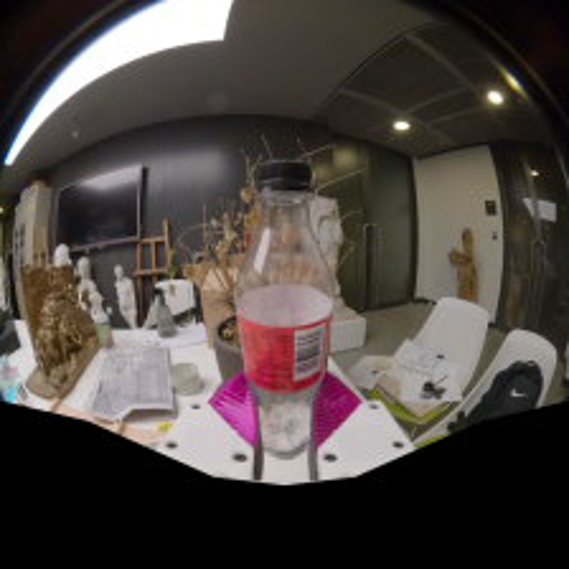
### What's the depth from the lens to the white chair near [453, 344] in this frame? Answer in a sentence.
The distance from the camera to the white chair near [453, 344] is 2.8 feet.

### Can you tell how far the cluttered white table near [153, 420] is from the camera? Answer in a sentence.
The distance between the lens and the cluttered white table near [153, 420] is 1.1 feet.

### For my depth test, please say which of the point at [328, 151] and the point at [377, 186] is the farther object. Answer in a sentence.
In this photo, of the point at [328, 151] and the point at [377, 186], the more distant one is the point at [377, 186].

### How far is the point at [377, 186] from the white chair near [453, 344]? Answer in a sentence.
As the crow flies, the point at [377, 186] to the white chair near [453, 344] is 9.0 feet.

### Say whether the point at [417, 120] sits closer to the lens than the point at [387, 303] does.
yep

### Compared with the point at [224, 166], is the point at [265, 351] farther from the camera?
nope

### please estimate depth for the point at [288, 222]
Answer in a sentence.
The point at [288, 222] has a depth from the camera of 0.3 feet.

